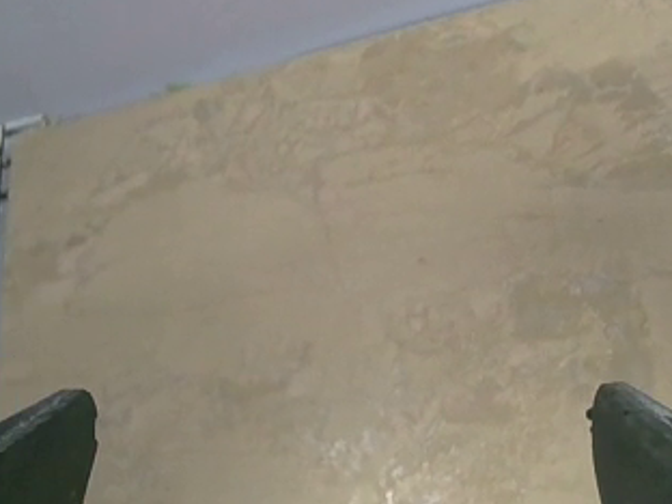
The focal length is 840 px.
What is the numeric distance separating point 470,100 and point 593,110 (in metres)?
0.080

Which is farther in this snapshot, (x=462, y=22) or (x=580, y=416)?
(x=462, y=22)

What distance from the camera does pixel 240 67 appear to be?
61.9 cm

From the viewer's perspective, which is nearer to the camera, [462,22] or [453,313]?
[453,313]

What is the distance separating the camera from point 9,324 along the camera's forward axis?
56.4 centimetres

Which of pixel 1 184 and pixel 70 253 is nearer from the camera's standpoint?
pixel 70 253

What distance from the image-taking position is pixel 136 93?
64.3 centimetres

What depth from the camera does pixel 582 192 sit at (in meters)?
0.499

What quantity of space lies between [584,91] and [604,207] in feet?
0.291

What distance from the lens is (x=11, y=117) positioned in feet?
2.124

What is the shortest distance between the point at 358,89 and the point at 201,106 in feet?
0.383

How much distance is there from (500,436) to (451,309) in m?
0.081

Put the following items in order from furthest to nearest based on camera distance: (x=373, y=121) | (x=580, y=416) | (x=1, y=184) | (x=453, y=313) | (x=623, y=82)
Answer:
(x=1, y=184), (x=373, y=121), (x=623, y=82), (x=453, y=313), (x=580, y=416)

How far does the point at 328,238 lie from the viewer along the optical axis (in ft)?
1.739

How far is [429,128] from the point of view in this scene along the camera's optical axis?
1.805ft

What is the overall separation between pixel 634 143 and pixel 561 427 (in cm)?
18.6

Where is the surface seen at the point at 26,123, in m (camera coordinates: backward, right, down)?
(-0.652, -0.234, -0.097)

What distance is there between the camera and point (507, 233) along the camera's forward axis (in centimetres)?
49.8

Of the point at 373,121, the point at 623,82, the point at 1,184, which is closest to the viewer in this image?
the point at 623,82

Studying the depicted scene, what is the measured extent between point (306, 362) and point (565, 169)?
0.197m

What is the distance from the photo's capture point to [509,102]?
543mm

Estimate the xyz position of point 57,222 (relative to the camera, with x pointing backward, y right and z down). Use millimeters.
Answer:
(-594, -193, -20)

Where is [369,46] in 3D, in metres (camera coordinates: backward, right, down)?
(-0.598, 0.024, -0.146)
